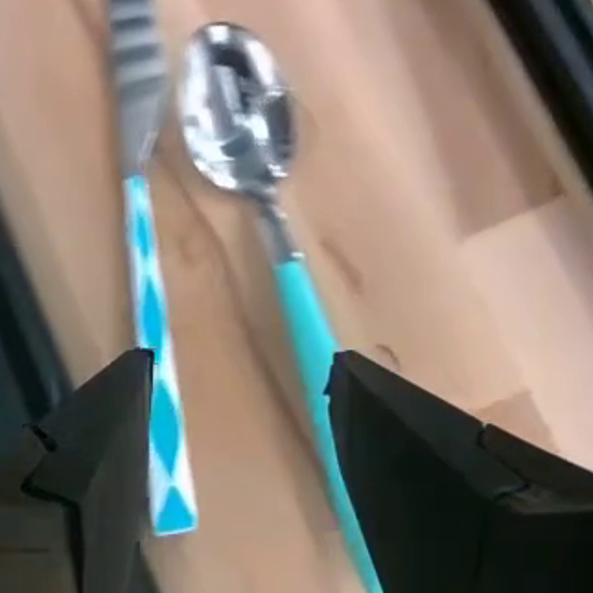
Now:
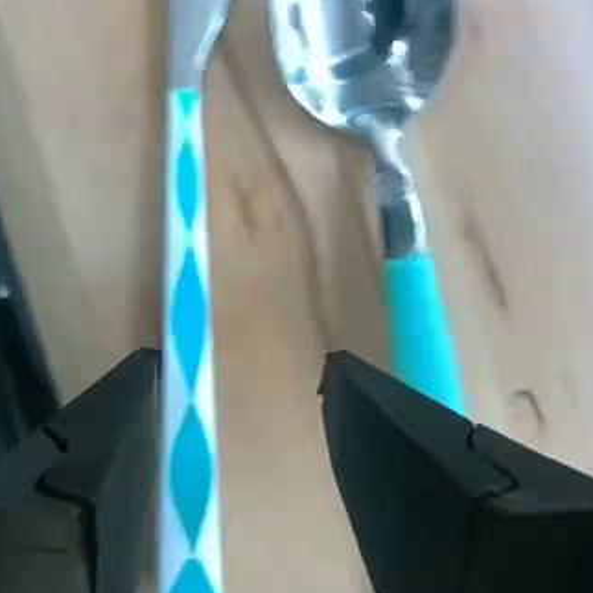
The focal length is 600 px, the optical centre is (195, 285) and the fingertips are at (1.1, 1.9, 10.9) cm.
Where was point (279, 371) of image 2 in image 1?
[217, 355]
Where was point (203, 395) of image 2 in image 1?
[167, 374]
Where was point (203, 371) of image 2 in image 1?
[165, 358]
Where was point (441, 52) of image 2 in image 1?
[288, 138]
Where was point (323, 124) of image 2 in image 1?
[226, 189]
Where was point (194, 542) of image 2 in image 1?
[172, 474]
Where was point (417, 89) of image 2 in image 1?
[278, 161]
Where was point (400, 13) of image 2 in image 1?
[256, 115]
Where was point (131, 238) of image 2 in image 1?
[110, 281]
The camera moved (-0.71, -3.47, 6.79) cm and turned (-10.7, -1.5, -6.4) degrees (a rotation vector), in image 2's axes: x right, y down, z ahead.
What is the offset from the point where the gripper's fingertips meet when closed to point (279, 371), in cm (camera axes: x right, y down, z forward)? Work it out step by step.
Same point in image 1: (217, 355)
Lens distortion: small
Without the rotation = (217, 355) rotated by (10.7, 1.5, 6.4) degrees = (231, 246)
Shift in y = 246 − 371 = -125 px
Pixels from centre = 246 − 285 = -39 px
Depth = (focal length × move down − pixels from centre × move ahead) / shift = (600 × (-3.47) − (-39) × 6.79) / (-125) = (-2082 − (-264.81)) / (-125) = -1817.19 / (-125) = 14.5 cm
Right of the camera = (x − centre x) × depth / focal length = (279 − 195) × 14.5 / 600 = 2.0 cm
Down from the camera = (y − centre y) × depth / focal length = (371 − 285) × 14.5 / 600 = 2.1 cm
From the fingertips = (right, down, depth) − fingertips = (2.0, 2.1, 14.5) − (1.1, 1.9, 10.9) = (0.9, 0.2, 3.6) cm
Between the fingers? no
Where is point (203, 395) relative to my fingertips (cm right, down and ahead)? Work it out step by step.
Same point in image 1: (167, 374)
Lens distortion: small
Without the rotation = (167, 374) rotated by (10.7, 1.5, 6.4) degrees = (180, 259)
Shift in y = 259 − 395 = -136 px
Pixels from centre = 259 − 285 = -26 px
Depth = (focal length × move down − pixels from centre × move ahead) / shift = (600 × (-3.47) − (-26) × 6.79) / (-136) = (-2082 − (-176.54)) / (-136) = -1905.46 / (-136) = 14.0 cm
Right of the camera = (x − centre x) × depth / focal length = (203 − 195) × 14.0 / 600 = 0.2 cm
Down from the camera = (y − centre y) × depth / focal length = (395 − 285) × 14.0 / 600 = 2.6 cm
From the fingertips = (right, down, depth) − fingertips = (0.2, 2.6, 14.0) − (1.1, 1.9, 10.9) = (-0.9, 0.7, 3.1) cm
Between the fingers? no
